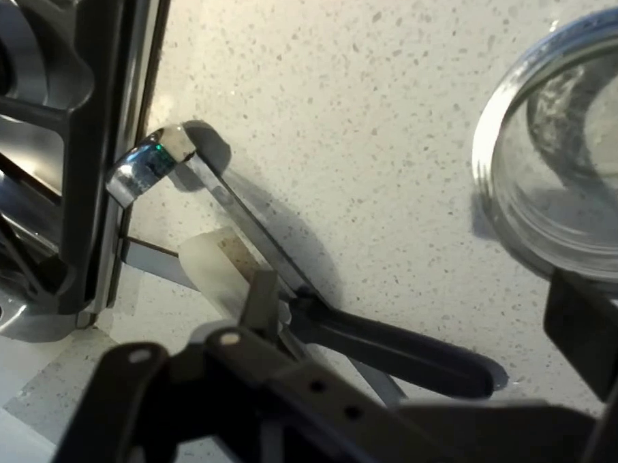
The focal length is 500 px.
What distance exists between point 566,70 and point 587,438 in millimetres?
163

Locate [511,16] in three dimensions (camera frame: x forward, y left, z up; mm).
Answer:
(199, -80, 86)

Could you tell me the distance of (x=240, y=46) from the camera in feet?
0.84

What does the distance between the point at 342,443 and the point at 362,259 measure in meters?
0.23

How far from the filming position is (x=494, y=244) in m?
0.26

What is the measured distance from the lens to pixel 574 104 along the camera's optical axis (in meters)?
0.20

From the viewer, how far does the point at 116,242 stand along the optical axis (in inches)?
15.13

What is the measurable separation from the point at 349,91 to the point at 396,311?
0.14 meters

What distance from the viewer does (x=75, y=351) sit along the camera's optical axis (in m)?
0.47

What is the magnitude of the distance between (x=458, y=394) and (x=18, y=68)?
0.37 metres

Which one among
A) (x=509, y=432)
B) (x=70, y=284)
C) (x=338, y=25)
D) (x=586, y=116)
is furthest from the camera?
(x=70, y=284)

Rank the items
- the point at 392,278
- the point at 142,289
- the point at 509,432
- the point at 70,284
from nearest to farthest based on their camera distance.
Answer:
1. the point at 509,432
2. the point at 392,278
3. the point at 70,284
4. the point at 142,289

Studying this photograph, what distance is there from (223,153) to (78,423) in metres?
0.23

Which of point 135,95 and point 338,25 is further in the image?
point 135,95

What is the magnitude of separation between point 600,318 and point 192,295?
31.3cm

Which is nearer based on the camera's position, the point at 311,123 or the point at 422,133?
the point at 422,133

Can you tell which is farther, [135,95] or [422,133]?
[135,95]

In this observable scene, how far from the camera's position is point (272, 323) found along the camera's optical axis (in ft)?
0.44

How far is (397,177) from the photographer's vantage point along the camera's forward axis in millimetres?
260

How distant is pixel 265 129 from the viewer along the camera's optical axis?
0.914 ft

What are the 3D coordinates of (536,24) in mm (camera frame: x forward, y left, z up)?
(197, -90, 82)

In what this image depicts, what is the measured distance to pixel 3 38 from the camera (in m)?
0.35

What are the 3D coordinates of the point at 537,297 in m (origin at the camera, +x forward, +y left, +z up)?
(0.265, -0.122, -0.036)
